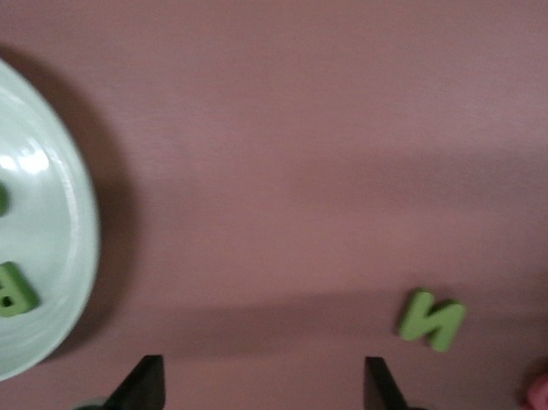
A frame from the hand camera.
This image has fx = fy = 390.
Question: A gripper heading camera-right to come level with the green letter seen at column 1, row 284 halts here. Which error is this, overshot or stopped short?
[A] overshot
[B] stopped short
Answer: A

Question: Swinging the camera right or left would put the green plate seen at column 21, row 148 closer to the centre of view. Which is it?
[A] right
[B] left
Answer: B

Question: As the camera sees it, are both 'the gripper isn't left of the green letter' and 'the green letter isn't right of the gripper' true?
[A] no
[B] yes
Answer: B

